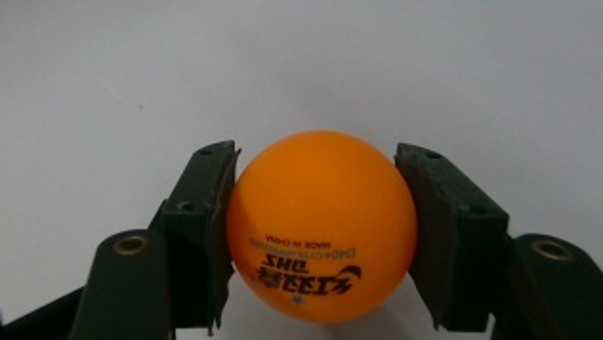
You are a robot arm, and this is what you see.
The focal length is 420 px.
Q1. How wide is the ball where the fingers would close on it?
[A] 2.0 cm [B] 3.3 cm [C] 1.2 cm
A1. B

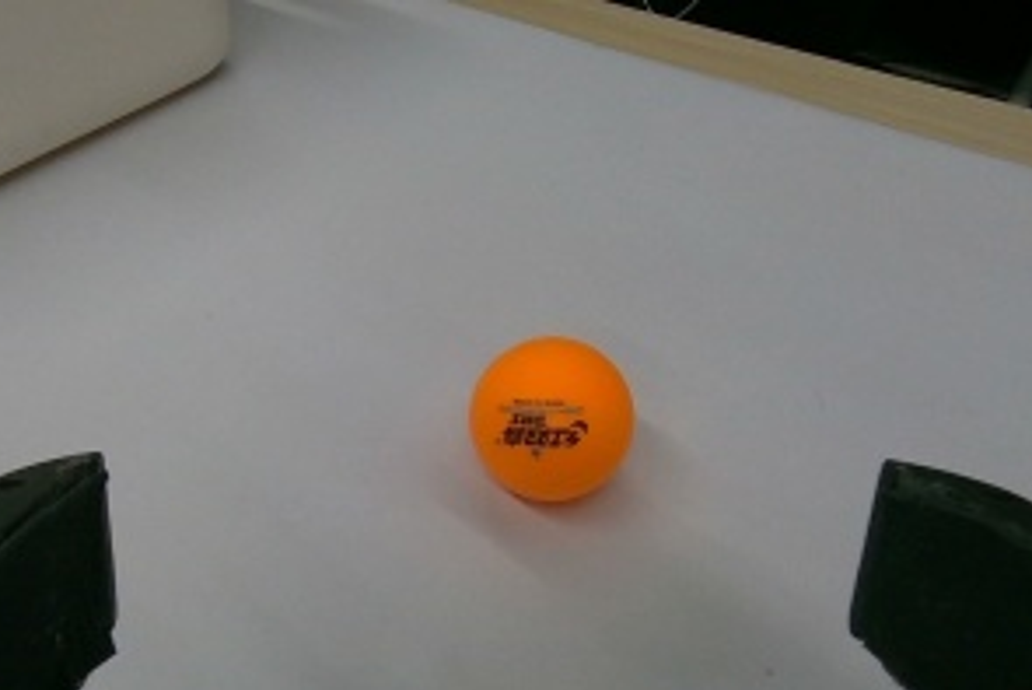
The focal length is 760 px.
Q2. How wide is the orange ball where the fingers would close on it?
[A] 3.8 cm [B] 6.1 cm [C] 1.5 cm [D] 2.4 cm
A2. A

